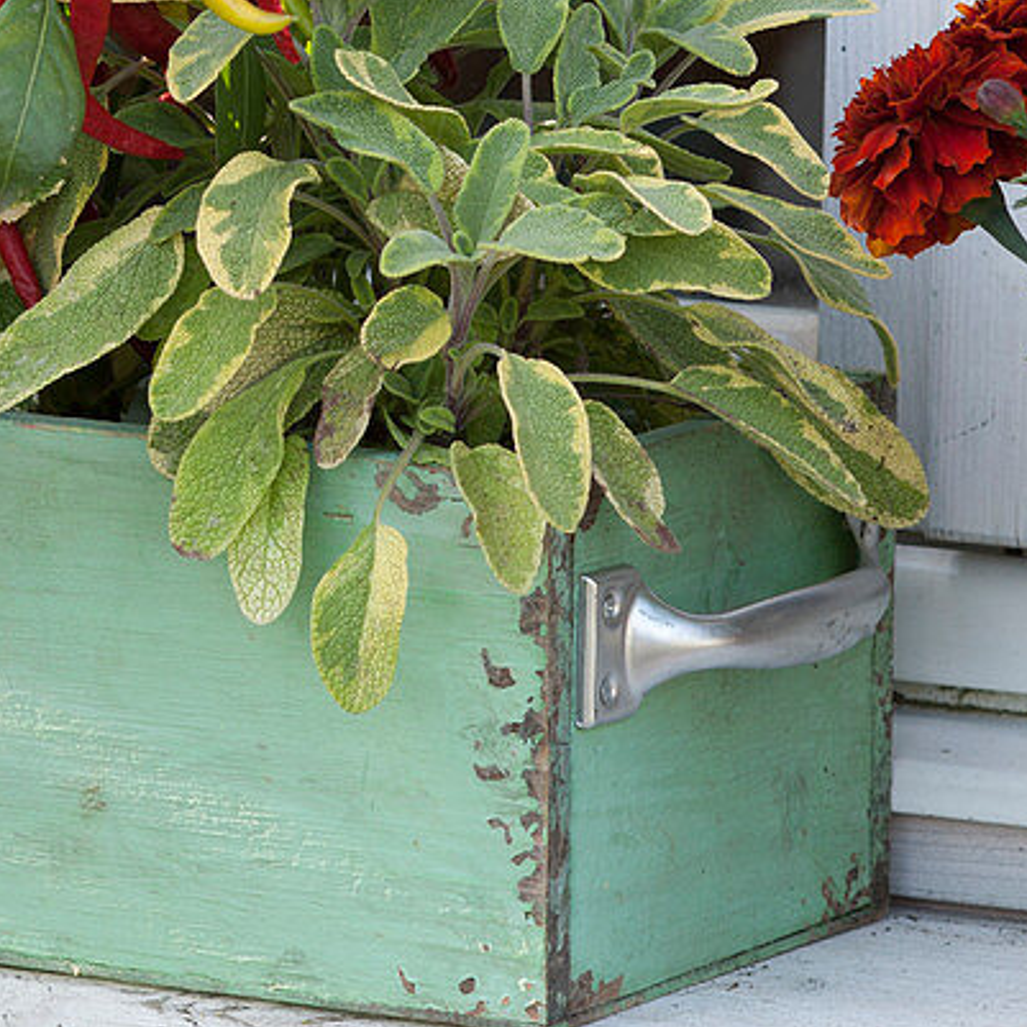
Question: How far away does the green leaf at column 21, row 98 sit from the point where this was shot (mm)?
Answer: 1016 millimeters

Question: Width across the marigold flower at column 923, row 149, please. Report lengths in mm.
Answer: 62 millimeters

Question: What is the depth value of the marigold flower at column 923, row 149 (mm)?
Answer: 1090 millimeters

